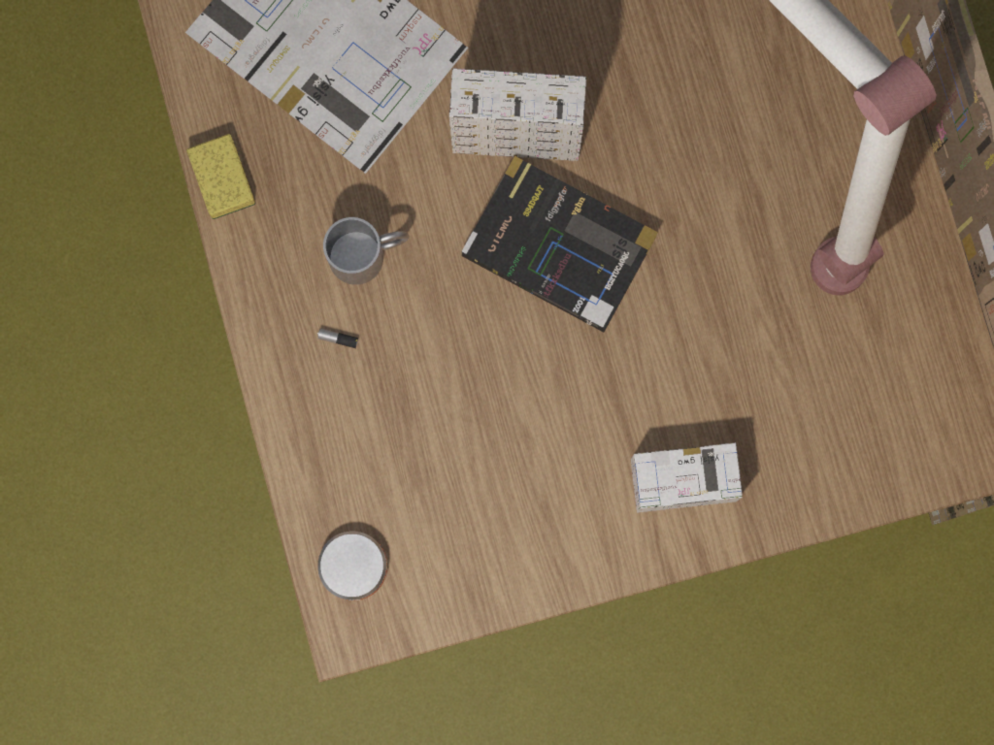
Straight-line distance, the box located at <516, 113> to the mug located at <357, 249>?

0.31 m

Estimate how far the surface at <871, 91> lies from the can located at <352, 566> in the physical scene.

0.97 m

For this image, determine the depth of the can located at <352, 566>.

2.88 m

How far is the box located at <516, 113> from me, looking through this camera?

2.78 m

distance the surface at <353, 5> and the surface at <782, 21>

0.55 m

Estimate the distance that separates the surface at <392, 117> and the surface at <172, 287>.

0.82 m

